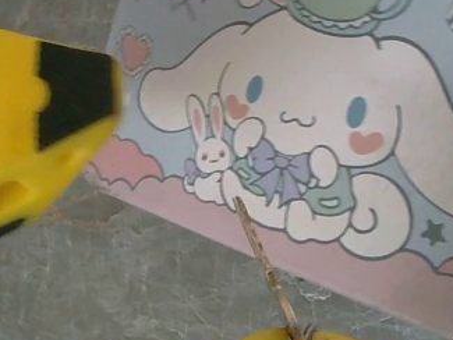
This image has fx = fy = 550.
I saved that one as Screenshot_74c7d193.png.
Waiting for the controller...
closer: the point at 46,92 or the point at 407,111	point at 46,92
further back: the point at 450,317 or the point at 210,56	point at 210,56
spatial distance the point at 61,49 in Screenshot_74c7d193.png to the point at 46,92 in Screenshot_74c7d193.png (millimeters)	10
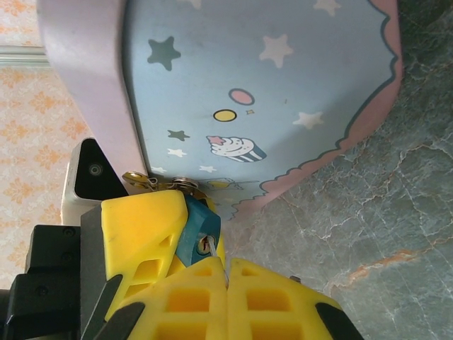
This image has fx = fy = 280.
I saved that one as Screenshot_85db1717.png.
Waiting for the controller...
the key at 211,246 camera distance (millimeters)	115
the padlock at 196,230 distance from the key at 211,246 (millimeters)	12
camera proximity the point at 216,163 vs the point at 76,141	point at 216,163
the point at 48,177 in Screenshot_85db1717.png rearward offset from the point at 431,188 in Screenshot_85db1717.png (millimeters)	528
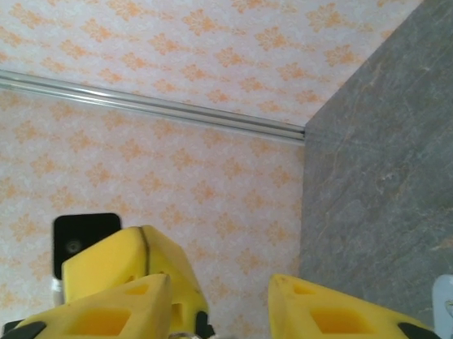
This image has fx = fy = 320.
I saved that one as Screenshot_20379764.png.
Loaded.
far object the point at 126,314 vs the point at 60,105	point at 60,105
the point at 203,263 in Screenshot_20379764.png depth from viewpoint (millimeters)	704
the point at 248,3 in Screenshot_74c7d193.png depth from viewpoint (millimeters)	166
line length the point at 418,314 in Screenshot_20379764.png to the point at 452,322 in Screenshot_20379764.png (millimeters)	144
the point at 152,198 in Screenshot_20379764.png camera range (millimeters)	727
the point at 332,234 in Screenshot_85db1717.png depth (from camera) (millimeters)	183
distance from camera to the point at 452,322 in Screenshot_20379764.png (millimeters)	211
